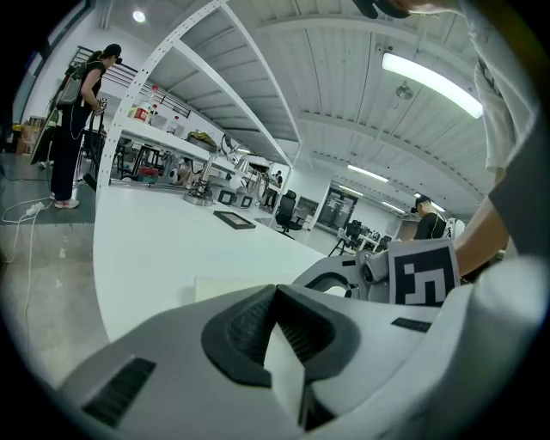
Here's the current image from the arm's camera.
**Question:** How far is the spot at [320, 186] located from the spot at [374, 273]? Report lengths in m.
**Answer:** 4.50 m

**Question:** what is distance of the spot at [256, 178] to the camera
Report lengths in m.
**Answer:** 1.19 m

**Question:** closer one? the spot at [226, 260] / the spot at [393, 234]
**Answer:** the spot at [226, 260]

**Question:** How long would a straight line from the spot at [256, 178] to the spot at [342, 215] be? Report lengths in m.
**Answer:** 4.07 m

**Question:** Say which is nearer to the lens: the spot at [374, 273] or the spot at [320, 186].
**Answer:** the spot at [374, 273]

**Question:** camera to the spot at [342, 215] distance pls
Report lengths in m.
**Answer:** 4.29 m

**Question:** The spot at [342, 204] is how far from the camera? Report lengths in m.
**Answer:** 4.27 m

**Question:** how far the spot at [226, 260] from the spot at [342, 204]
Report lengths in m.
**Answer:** 4.79 m

